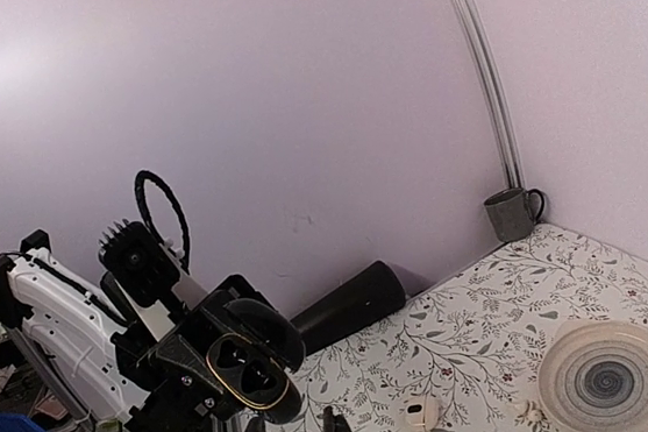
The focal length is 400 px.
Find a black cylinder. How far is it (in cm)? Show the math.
Position in the image: (374, 295)
Opposite edges: (337, 288), (359, 330)
Size in pixels = √((359 − 337)² + (330 − 288)²) = 47 px
Physical size ≈ 8.6 cm
Distance from the camera = focal length × physical size ÷ size in pixels = 400 × 8.6 ÷ 47 = 73.2 cm
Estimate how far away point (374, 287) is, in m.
0.676
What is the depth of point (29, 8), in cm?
49.5
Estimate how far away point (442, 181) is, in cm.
73.3
